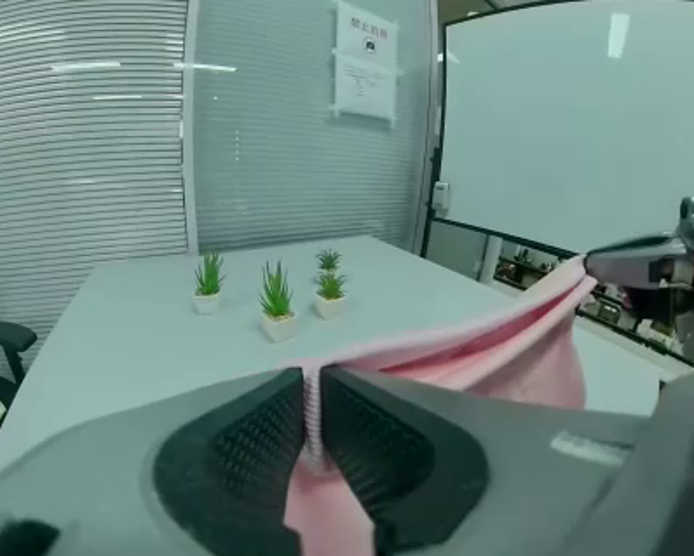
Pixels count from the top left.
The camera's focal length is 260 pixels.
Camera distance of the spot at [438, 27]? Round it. Approximately 0.98 m
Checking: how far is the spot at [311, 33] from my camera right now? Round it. Approximately 0.71 m
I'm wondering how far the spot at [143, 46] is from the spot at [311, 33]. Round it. Approximately 0.58 m
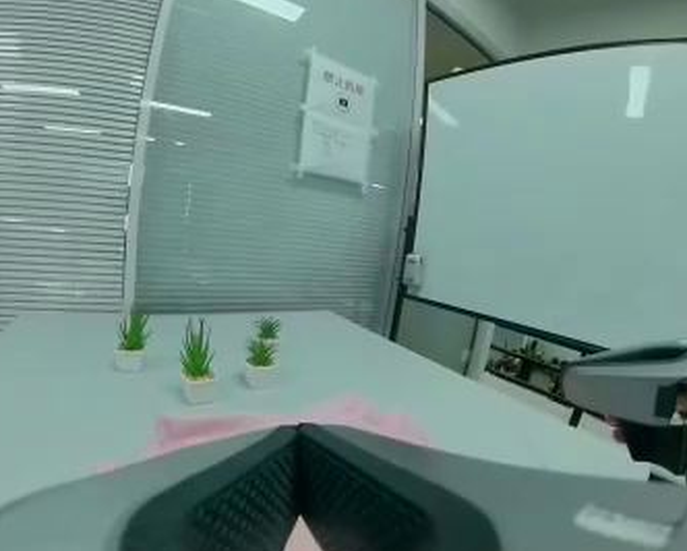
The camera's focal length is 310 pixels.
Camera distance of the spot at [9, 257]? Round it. Approximately 0.57 m
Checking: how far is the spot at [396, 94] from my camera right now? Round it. Approximately 1.30 m
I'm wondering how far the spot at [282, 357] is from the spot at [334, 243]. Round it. Approximately 0.64 m
